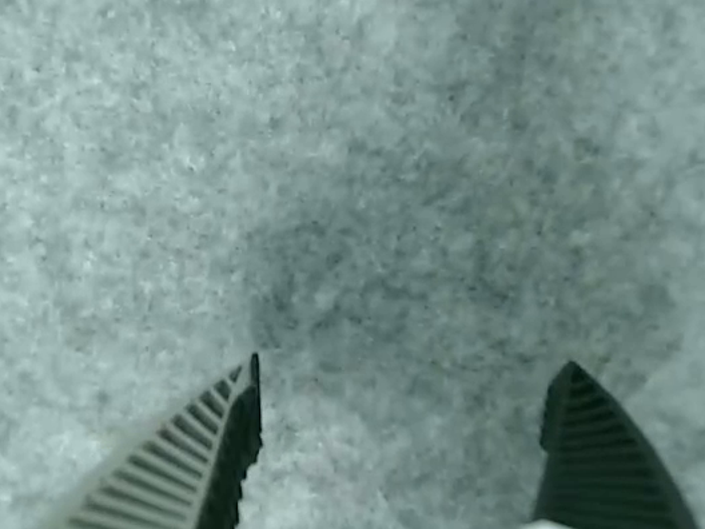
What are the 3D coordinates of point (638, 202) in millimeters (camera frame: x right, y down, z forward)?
(64, -14, 140)

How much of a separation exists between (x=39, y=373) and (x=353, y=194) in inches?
3.12

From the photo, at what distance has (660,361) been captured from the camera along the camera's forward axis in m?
0.144

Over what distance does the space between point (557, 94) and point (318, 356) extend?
7.8 cm

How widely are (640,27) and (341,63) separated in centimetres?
6.6

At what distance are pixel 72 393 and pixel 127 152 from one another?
54mm

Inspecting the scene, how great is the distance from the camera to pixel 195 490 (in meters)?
0.086

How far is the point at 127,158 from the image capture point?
126 millimetres

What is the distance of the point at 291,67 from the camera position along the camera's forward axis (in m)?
0.128

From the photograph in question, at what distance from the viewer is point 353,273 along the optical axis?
0.440 ft

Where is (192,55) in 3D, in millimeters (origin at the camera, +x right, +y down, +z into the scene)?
(-34, -44, 126)

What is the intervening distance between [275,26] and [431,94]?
0.120 ft

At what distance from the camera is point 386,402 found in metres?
0.138

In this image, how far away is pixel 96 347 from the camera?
5.10 inches

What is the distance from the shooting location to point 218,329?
0.433 feet

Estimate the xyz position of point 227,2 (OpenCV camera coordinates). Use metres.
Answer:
(-0.026, -0.055, 0.126)

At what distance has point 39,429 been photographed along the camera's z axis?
0.130m

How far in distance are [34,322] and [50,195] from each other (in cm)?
2.8
